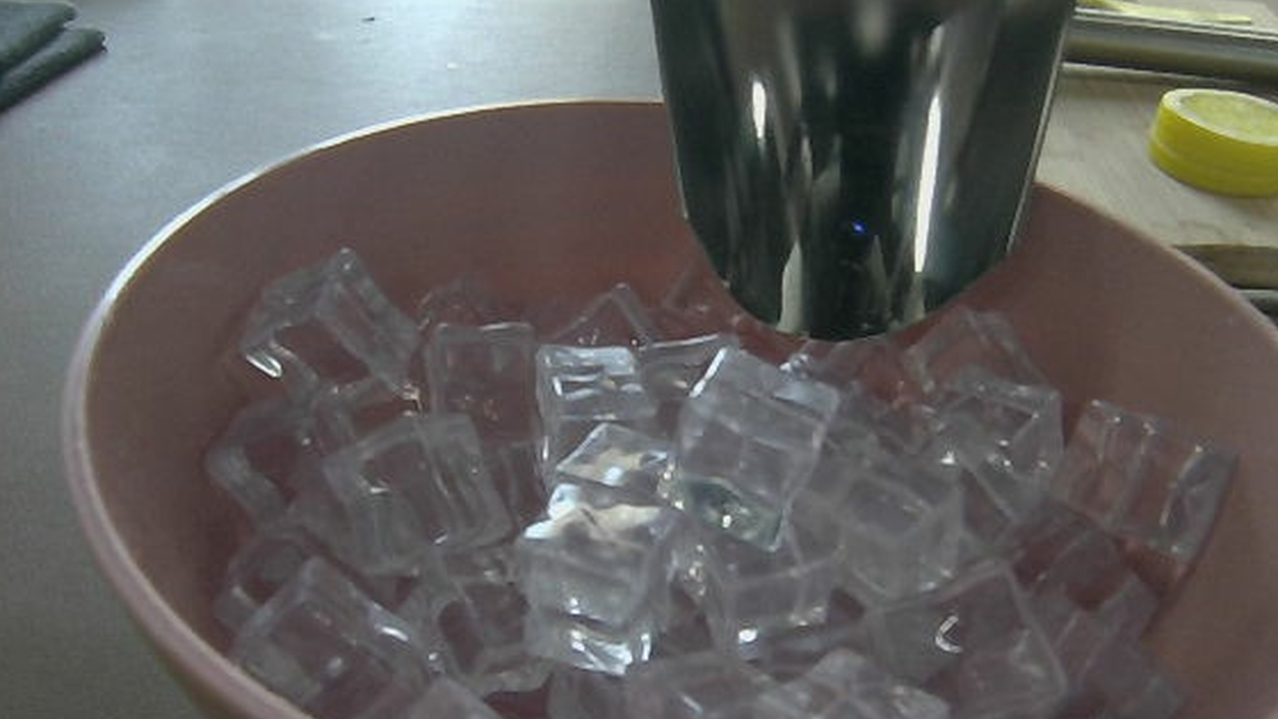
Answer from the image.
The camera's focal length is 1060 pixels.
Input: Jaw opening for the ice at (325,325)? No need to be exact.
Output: 3 centimeters.
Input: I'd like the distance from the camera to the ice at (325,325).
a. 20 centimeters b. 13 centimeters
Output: a.
